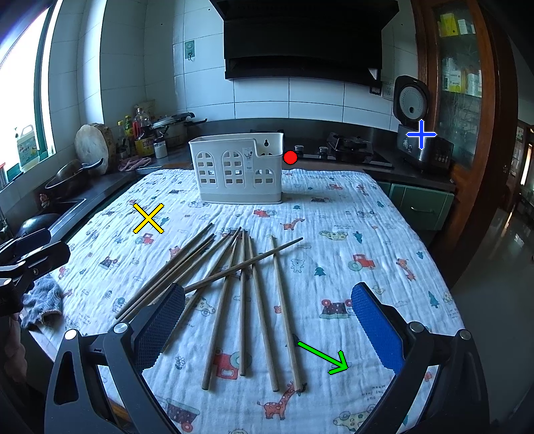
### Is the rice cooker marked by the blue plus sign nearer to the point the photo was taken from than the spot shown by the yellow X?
No

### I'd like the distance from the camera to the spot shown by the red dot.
Approximately 77.2cm

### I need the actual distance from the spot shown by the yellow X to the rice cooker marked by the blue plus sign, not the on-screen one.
Approximately 109.8cm

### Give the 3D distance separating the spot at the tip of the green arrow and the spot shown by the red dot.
Approximately 73.6cm

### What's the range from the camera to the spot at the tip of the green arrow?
Approximately 16.1cm

